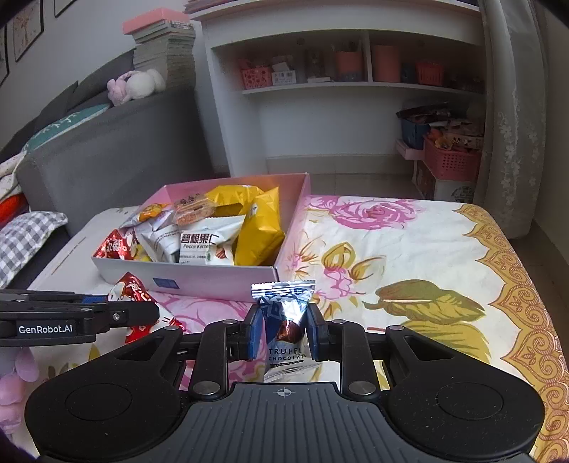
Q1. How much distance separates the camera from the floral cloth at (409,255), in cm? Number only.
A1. 27.1

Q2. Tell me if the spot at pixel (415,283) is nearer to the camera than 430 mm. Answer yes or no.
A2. yes

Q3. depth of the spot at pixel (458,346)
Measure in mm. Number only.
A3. 176

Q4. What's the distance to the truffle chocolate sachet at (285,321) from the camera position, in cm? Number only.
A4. 12.5

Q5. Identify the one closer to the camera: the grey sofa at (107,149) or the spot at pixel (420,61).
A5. grey sofa at (107,149)

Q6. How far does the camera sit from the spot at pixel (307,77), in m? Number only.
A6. 0.894

